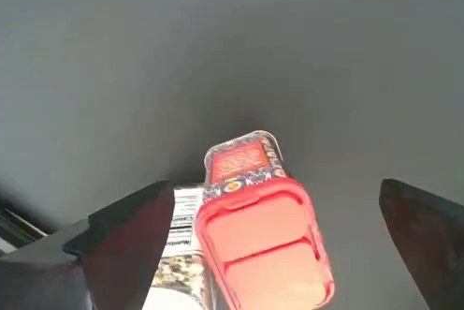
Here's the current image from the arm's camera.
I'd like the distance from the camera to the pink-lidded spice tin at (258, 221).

12.0 cm

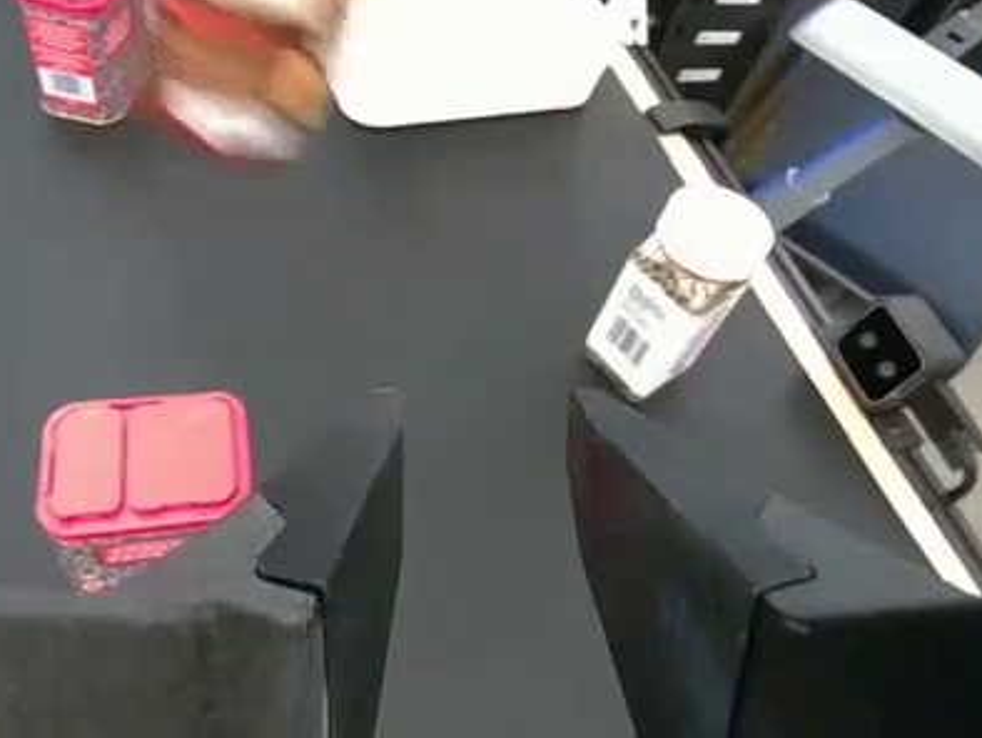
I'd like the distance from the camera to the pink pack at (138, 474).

26.0 cm

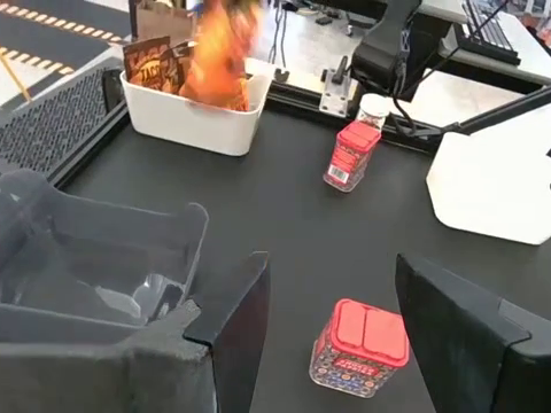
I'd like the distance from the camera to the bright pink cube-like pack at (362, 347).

30.1 cm

